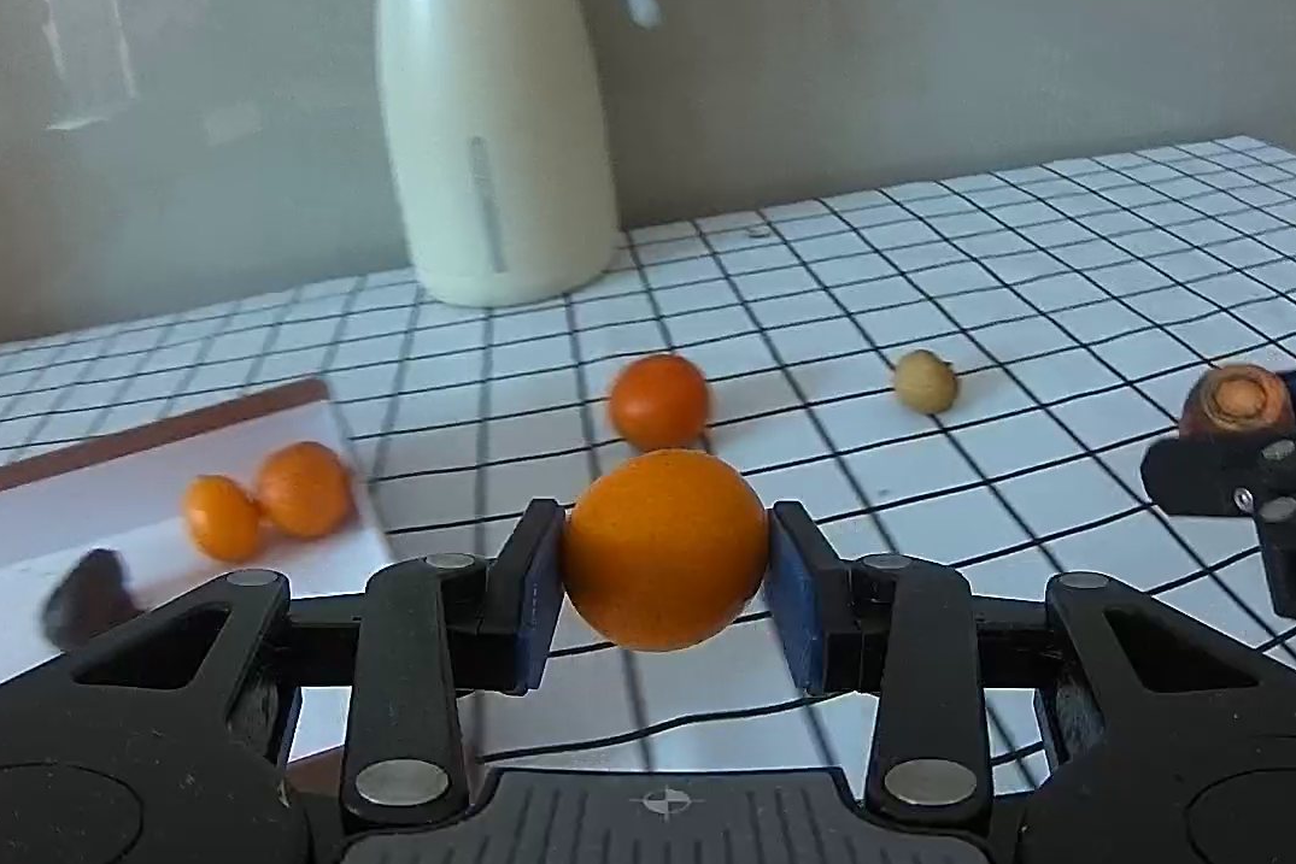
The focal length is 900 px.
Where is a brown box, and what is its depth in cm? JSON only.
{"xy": [35, 472], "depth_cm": 31.6}
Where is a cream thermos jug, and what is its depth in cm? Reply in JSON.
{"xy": [494, 77], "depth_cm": 48.9}
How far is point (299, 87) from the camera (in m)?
0.60
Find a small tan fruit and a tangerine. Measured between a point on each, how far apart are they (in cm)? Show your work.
Small tan fruit: pixel (925, 381), depth ≈ 36.5 cm
Tangerine: pixel (660, 399), depth ≈ 36.0 cm
Offset in the image plane ≈ 11.1 cm
Depth offset = 36.5 - 36.0 = 0.5 cm
Distance = √(offset in the image plane² + depth offset²) = √(11.1² + 0.5²) = 11.1 cm
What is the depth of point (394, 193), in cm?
63.4
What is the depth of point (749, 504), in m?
0.14
